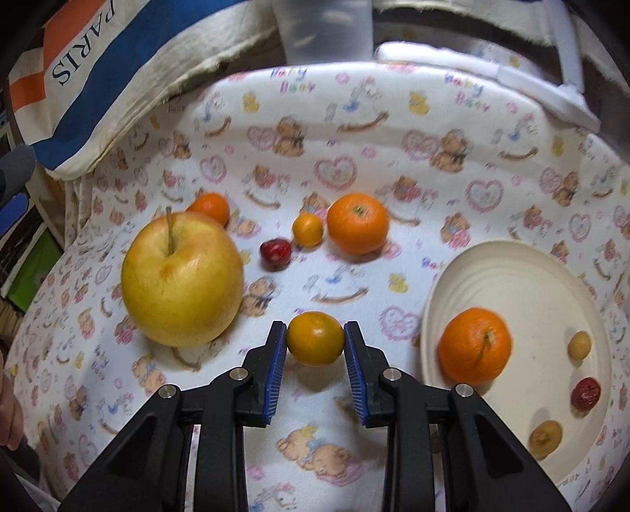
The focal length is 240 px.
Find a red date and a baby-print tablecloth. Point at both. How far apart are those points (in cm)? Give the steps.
Red date: at (276, 254), depth: about 18.4 cm
Baby-print tablecloth: at (354, 138), depth: about 16.8 cm
Gap across the image: about 10.9 cm
Depth gap = 18.4 - 16.8 = 1.6 cm
Total distance = sqrt(gap across the image^2 + depth gap^2) = sqrt(10.9^2 + 1.6^2) = 11.0 cm
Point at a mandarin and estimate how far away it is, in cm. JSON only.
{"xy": [475, 345], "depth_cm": 9.8}
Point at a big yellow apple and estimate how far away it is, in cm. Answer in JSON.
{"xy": [182, 279], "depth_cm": 11.1}
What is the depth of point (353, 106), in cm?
14.8
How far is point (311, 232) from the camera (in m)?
0.196
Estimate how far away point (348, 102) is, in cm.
14.8
